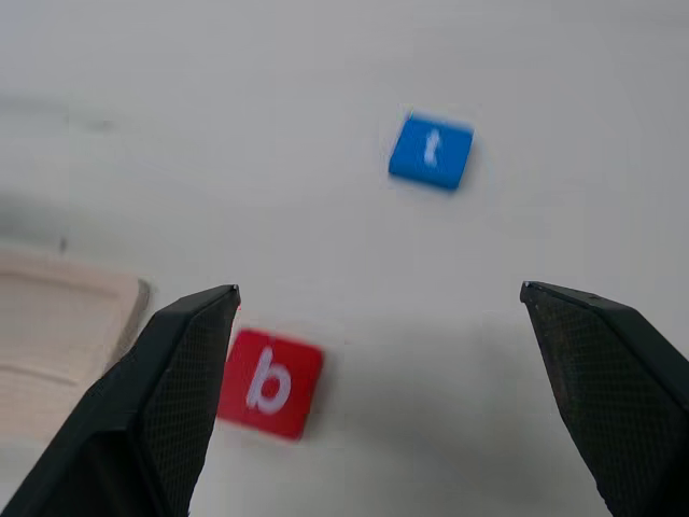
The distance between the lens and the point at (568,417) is 8.3 cm.
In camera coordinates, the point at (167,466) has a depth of 6.4 cm.
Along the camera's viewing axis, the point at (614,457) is 7.0 cm out.
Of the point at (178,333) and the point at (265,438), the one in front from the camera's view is the point at (178,333).
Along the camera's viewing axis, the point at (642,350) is 6.6 cm out.
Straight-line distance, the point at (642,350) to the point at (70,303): 19.0 cm.
